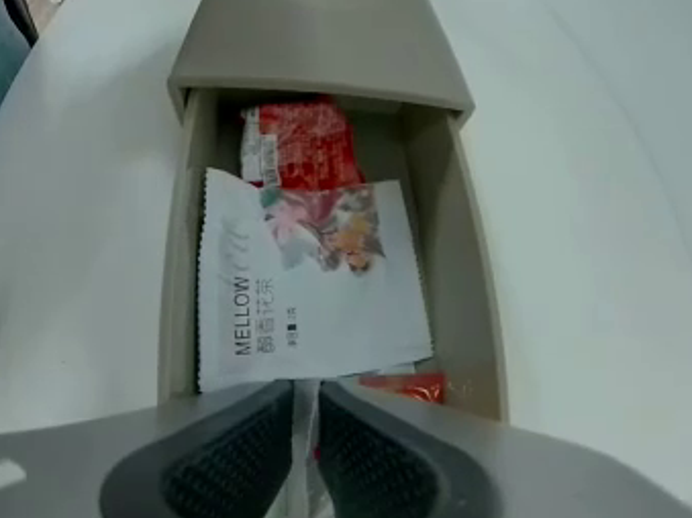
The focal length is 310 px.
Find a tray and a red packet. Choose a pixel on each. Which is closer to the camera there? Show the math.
Tray: at (323, 23), depth ≈ 11.8 cm
Red packet: at (301, 145), depth ≈ 14.4 cm
Depths: 11.8 < 14.4
Closer to the camera: tray
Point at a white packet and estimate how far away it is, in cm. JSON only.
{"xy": [309, 286], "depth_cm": 11.8}
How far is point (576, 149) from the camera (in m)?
0.21
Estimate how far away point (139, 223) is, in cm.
14.5
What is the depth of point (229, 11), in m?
0.11
